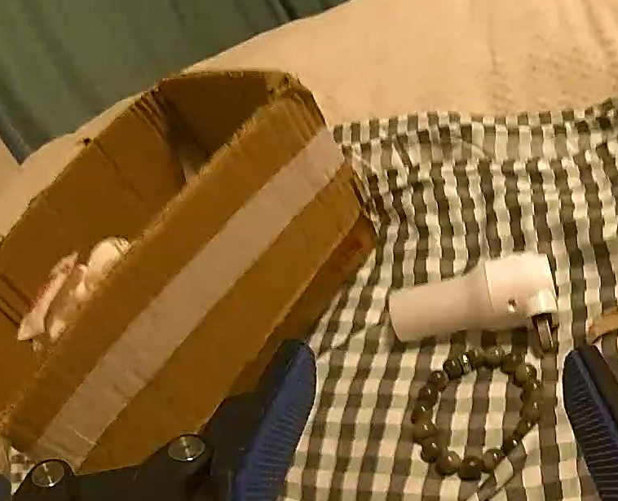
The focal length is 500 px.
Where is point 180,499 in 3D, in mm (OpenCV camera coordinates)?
(-22, 38, 69)

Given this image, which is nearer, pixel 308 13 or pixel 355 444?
pixel 355 444

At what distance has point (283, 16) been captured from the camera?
238.8 cm

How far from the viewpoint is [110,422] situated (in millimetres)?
253

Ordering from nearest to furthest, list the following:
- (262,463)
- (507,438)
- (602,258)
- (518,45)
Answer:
(262,463) → (507,438) → (602,258) → (518,45)

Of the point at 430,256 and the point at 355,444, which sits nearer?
the point at 355,444

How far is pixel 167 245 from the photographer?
0.850 feet

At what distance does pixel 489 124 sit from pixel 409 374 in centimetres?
20.9

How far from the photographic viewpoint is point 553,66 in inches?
14.42

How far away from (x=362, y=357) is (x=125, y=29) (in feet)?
5.571

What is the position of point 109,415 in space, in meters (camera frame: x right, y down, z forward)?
(-0.114, 0.089, 0.253)

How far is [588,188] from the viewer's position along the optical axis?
301 millimetres

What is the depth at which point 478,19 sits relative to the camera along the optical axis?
451 millimetres

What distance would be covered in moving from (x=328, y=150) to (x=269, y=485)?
0.260 meters

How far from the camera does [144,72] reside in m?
1.681

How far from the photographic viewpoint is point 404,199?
0.379 metres

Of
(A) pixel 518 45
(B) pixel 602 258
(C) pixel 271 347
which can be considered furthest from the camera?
(A) pixel 518 45

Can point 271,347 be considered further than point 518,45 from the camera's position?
No

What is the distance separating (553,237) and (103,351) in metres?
0.276

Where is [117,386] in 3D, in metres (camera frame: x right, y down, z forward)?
(-0.107, 0.072, 0.253)

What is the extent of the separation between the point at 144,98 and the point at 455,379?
1.201 ft

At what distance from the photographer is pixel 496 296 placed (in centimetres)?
26.5

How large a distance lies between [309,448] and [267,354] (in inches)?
2.68
